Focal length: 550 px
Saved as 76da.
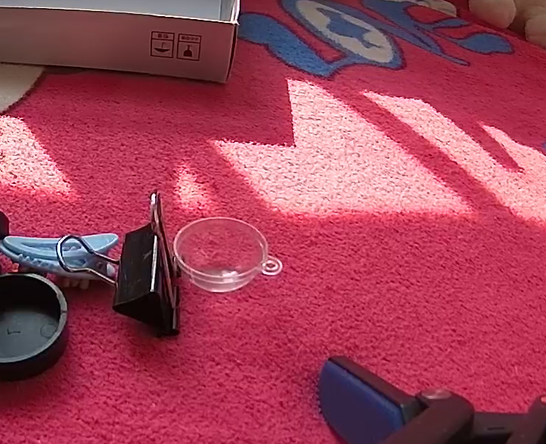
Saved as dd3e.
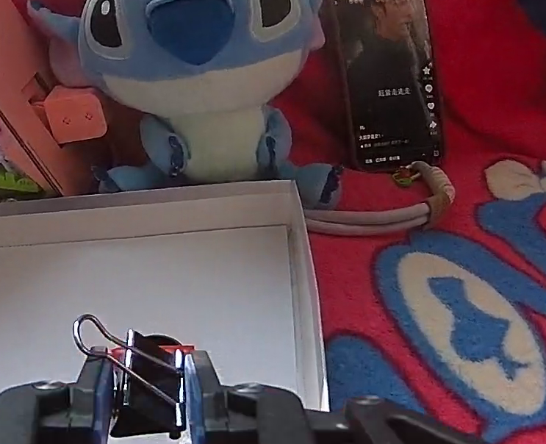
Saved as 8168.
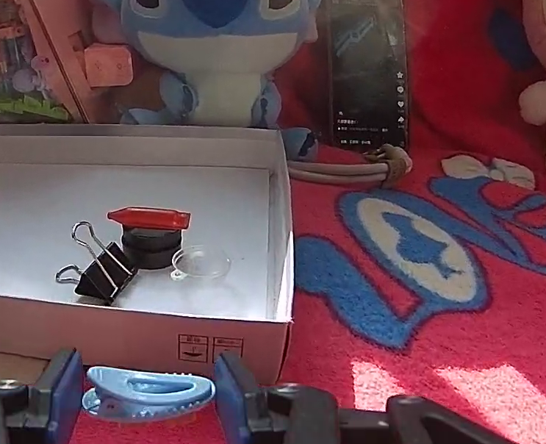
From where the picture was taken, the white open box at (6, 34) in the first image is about 10 in away.
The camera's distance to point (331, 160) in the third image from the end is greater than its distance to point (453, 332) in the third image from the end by 3 in.
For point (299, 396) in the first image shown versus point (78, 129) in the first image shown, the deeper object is point (78, 129) in the first image shown.
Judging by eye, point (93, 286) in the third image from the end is 7 in from the camera.
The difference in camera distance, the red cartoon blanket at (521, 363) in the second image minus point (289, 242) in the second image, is -3 in.
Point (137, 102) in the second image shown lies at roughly 13 in from the camera.
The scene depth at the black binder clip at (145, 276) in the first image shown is 6 in.
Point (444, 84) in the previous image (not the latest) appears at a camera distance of 16 in.
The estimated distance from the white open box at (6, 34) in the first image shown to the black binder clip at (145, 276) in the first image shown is 7 in.
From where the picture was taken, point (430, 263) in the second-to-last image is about 12 in away.
